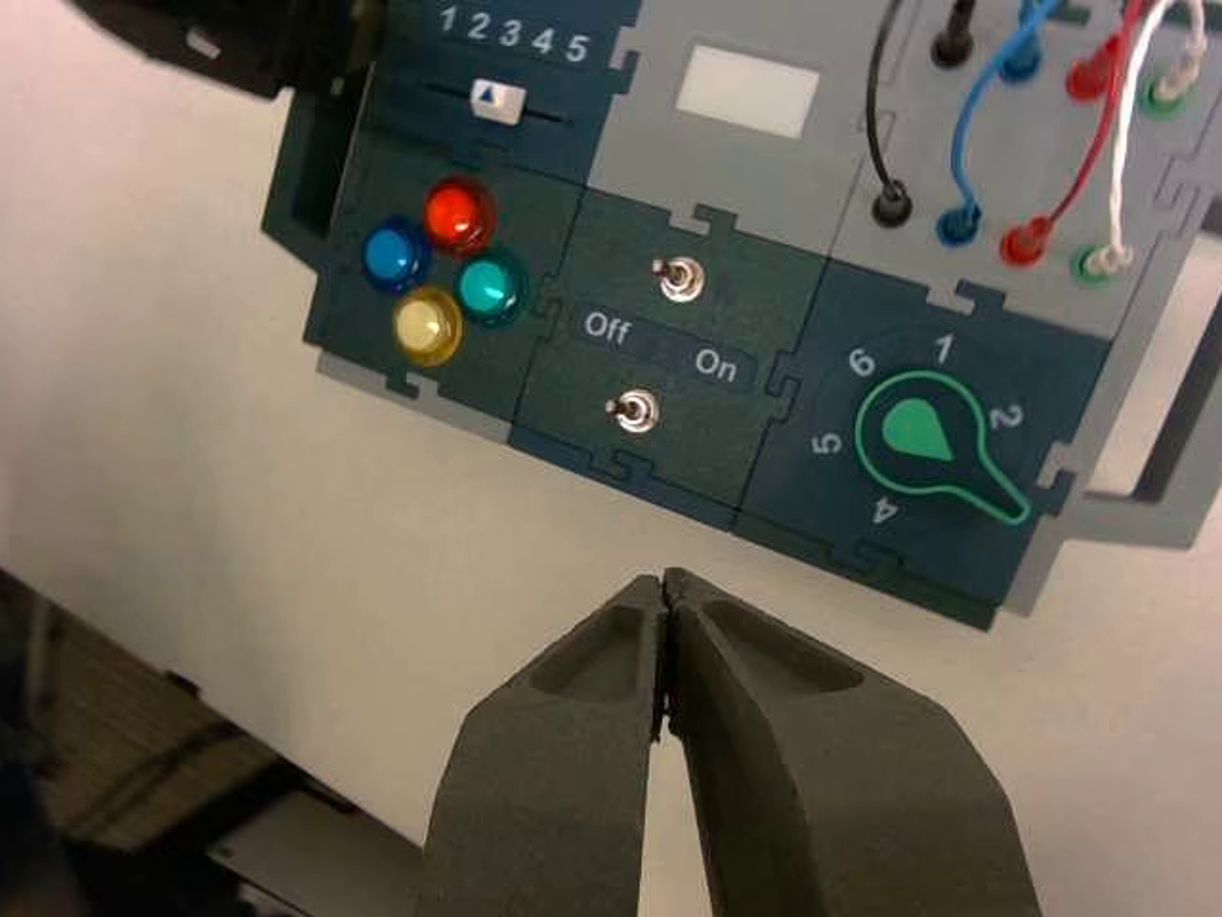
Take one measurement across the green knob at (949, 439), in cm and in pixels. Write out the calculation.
True size ≈ 3.8 cm
Edges: (935, 493), (965, 385)
Size in pixels = √((965 - 935)² + (493 - 385)²) = 112 px
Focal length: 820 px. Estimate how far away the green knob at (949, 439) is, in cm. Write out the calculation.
Distance = focal length · true size / size in pixels = 820 · 3.8 / 112 = 27.8 cm
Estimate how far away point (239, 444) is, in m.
0.470
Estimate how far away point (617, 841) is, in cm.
6.9
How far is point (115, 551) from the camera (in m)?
0.511
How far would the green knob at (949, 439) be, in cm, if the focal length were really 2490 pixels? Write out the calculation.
Distance = focal length · true size / size in pixels = 2490 · 3.8 / 112 = 84.5 cm
